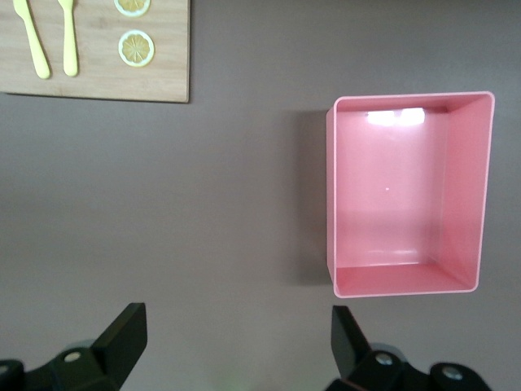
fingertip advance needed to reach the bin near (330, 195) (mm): 383
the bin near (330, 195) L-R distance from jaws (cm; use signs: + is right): +13.1
